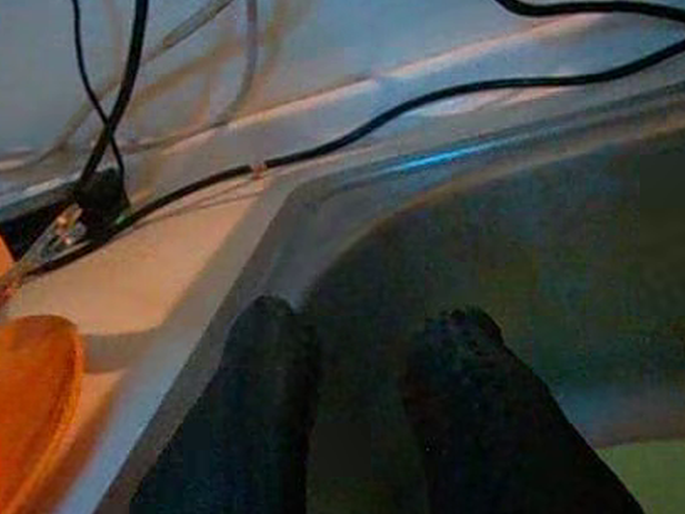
**Question:** How far back is the surface at column 376, row 152 relative to the surface at column 590, row 271, as seen by the camera in cm?
**Answer:** 6.3 centimeters

**Question:** Distance, the surface at column 130, row 385 to the surface at column 484, row 41 in cm?
**Answer:** 28.2 centimeters

**Question:** Which of the two, the surface at column 162, row 274 or the surface at column 130, row 385, is further from the camera?
**Answer:** the surface at column 162, row 274

**Question:** Identify the one closer to the camera: the surface at column 484, row 41 or the surface at column 415, row 350.
**Answer:** the surface at column 415, row 350

